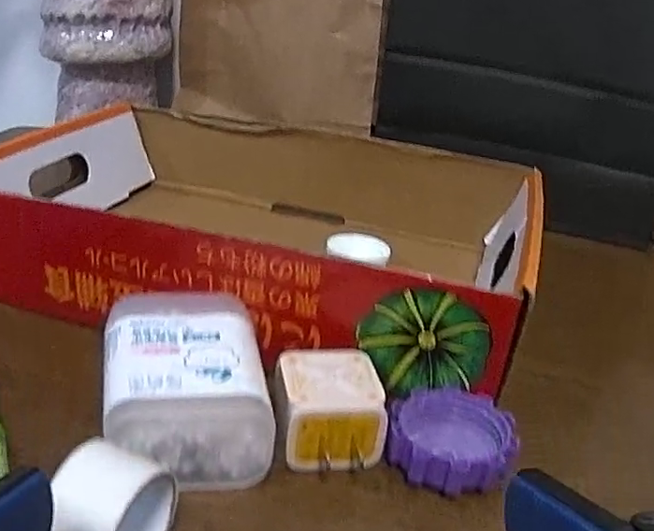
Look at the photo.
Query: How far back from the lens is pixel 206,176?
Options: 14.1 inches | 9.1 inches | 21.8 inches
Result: 21.8 inches
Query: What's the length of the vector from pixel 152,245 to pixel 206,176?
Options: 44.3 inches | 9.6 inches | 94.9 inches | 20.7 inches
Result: 9.6 inches
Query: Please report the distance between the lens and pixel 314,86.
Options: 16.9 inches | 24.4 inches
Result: 24.4 inches
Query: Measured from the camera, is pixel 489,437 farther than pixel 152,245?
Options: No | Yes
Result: No
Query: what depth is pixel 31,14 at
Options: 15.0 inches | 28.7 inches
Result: 28.7 inches
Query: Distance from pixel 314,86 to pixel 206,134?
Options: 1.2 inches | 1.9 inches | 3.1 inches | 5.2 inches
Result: 5.2 inches
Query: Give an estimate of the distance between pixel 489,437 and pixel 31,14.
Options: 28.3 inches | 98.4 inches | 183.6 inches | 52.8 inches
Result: 28.3 inches
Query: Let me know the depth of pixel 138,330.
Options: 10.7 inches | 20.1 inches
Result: 10.7 inches
